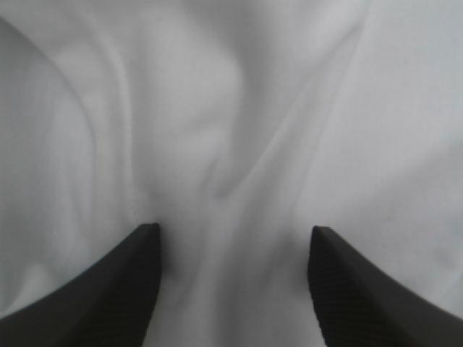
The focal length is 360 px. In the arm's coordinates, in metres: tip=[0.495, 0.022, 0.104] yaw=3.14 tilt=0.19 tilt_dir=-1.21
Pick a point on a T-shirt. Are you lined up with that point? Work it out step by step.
T-shirt: pixel (232, 108)
Going straight down, the gripper lands at: (235, 246)
Gap right in the image ≈ -0.002 m
Gap up in the image ≈ 0.048 m
Image right, in the arm's axes = (cos(yaw), sin(yaw)) = (cos(3.14), sin(3.14)) = (-1.000, 0.002)
Image up, in the arm's axes = (-sin(yaw), cos(yaw)) = (-0.002, -1.000)
Move = gap right × image right + gap up × image up = -0.002 × (-1.000, 0.002) + 0.048 × (-0.002, -1.000) = (0.002, -0.048) m
Target = tip + move = (0.495, 0.022) + (0.002, -0.048) = (0.497, -0.026) m
Distance to move = √(0.002² + (-0.048)²) = 0.048 m
Lined up (within 0.02 m)? 0.048 ≥ 0.02, so no
